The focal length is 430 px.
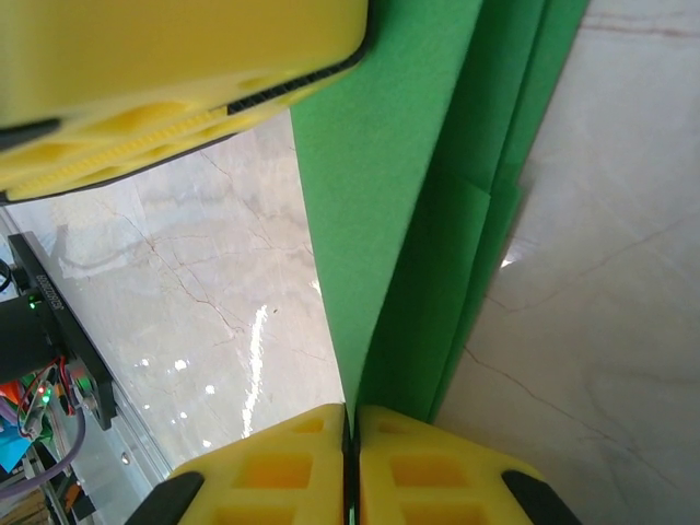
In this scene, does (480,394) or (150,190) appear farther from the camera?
(150,190)

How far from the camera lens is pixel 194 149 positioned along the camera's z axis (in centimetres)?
8.4

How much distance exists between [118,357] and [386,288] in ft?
0.81

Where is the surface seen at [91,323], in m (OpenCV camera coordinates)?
(-0.172, 0.040, 0.290)

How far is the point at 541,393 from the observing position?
67 millimetres

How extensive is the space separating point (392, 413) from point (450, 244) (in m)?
0.04

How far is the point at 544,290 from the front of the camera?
2.43 inches

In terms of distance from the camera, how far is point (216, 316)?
14.3cm

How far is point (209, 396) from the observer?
172 mm

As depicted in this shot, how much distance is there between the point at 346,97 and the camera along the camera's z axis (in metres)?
0.07

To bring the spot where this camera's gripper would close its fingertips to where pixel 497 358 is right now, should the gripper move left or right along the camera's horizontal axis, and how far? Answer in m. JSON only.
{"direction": "right", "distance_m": 0.024}

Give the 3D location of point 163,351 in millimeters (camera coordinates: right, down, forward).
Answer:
(-83, 40, 196)

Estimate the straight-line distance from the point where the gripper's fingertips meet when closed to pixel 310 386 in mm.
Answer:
25

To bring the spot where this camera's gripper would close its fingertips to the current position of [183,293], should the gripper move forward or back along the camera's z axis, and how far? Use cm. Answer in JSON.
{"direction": "forward", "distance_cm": 6.5}

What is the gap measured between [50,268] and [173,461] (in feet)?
0.64

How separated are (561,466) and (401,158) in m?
0.06

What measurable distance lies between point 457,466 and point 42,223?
0.34 m

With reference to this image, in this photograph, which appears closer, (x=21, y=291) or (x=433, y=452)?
(x=433, y=452)

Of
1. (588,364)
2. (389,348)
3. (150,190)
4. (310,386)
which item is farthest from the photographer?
(150,190)

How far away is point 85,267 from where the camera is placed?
254 mm

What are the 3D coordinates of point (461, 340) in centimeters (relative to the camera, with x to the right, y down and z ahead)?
(2.0, 1.3, 7.3)

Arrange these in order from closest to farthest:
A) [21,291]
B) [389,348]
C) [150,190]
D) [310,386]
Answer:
1. [389,348]
2. [310,386]
3. [150,190]
4. [21,291]

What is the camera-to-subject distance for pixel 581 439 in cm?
6.5

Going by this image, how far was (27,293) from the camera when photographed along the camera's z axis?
0.35 metres

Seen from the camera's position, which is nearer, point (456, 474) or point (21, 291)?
point (456, 474)

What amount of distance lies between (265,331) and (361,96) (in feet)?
0.25

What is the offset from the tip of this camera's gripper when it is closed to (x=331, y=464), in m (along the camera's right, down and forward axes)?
(-0.003, -0.004, -0.027)
